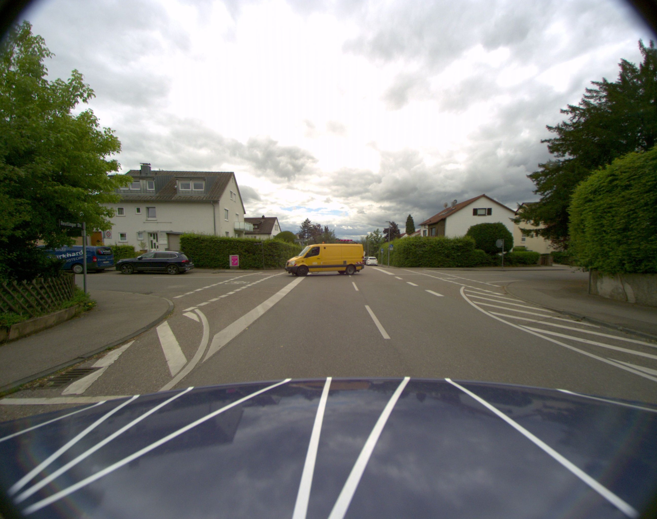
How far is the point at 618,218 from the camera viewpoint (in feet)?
23.7

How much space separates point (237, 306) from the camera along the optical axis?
816 cm

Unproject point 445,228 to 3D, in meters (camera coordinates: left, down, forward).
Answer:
(-16.89, -4.87, 33.72)

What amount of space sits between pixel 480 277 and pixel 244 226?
2762 cm

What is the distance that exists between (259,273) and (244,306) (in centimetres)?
1239

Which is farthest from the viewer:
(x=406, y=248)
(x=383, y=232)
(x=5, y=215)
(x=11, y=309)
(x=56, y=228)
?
(x=383, y=232)

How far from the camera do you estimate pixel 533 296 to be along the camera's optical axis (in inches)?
398

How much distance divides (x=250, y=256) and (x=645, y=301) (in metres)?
22.3

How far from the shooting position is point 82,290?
6.97 m

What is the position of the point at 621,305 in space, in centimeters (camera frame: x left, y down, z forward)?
(-979, 146, 774)

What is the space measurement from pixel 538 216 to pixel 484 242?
10.9 metres

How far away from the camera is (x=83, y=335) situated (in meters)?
5.27

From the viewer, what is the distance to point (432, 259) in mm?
25973

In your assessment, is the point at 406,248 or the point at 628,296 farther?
the point at 406,248

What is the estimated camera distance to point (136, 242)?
25.4 meters

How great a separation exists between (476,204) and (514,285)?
77.0ft

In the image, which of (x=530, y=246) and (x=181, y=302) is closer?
(x=181, y=302)

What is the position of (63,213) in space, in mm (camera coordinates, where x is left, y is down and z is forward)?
(8354, -1532, 7242)

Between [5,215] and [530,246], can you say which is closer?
[5,215]

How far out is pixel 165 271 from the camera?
16354mm

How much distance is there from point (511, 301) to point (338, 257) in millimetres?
10541

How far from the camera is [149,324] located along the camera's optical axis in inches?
241

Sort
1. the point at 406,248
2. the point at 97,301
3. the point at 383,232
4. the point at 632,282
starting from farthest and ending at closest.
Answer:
the point at 383,232 → the point at 406,248 → the point at 97,301 → the point at 632,282
